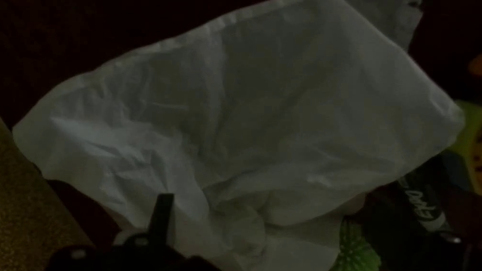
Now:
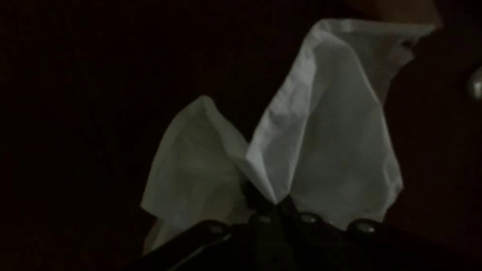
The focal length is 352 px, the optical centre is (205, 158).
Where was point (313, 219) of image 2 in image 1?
on the gripper
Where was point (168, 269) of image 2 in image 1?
on the gripper
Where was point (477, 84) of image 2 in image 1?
out of view
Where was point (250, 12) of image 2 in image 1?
out of view
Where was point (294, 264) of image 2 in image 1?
on the gripper
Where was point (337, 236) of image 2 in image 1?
on the gripper
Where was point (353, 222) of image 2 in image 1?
on the gripper
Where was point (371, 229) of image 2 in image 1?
on the gripper
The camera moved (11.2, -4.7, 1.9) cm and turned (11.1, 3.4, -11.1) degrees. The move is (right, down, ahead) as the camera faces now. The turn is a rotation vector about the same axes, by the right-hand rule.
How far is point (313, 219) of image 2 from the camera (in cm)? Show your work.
In image 1: it moves with the camera, so can't triangulate
Depth by eye ≈ 12.7 cm
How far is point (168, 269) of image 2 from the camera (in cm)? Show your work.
In image 1: it moves with the camera, so can't triangulate
Depth by eye ≈ 9.9 cm
